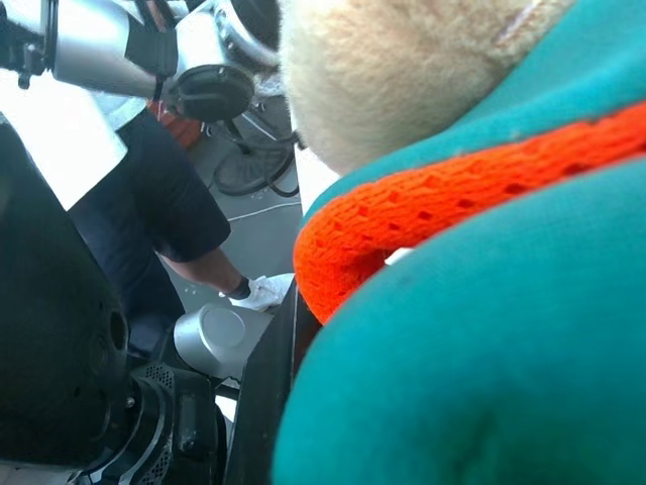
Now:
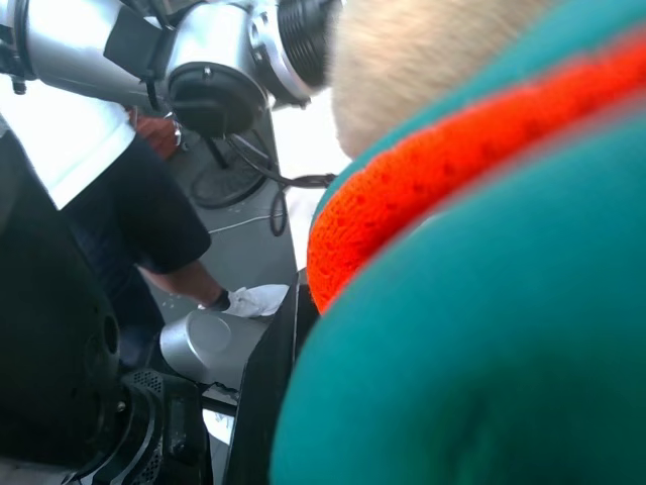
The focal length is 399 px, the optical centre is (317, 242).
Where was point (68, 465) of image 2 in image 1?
[71, 464]
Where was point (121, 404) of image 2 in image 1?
[130, 400]
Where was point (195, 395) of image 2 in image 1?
[207, 390]
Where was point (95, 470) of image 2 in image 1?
[104, 466]
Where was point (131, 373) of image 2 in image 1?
[143, 367]
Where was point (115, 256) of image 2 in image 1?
[135, 245]
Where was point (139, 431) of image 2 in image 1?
[149, 428]
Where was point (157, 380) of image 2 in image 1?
[169, 375]
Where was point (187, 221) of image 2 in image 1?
[206, 210]
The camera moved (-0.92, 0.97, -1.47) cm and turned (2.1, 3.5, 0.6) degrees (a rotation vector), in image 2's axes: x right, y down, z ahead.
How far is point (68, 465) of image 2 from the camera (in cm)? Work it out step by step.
Match in image 1: (71, 464)
Lens distortion: small
With the camera's turn undone = (71, 464) rotated by (-2.1, -3.5, -0.6) degrees = (33, 496)
Disparity in x = 33 - 68 = -35 px
Pixels from centre = 33 - 317 = -284 px
Depth = (focal length × move right - pixels from centre × move ahead) / disparity = (399 × (-0.92) - (-284) × (-1.47)) / (-35) = (-367.08 - 417.48) / (-35) = -784.56 / (-35) = 22.4 cm
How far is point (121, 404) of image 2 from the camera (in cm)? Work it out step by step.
Match in image 1: (130, 400)
Lens distortion: small
With the camera's turn undone = (130, 400) rotated by (-2.1, -3.5, -0.6) degrees = (98, 425)
Disparity in x = 98 - 121 = -23 px
Pixels from centre = 98 - 317 = -219 px
Depth = (focal length × move right - pixels from centre × move ahead) / disparity = (399 × (-0.92) - (-219) × (-1.47)) / (-23) = (-367.08 - 321.93) / (-23) = -689.01 / (-23) = 30.0 cm
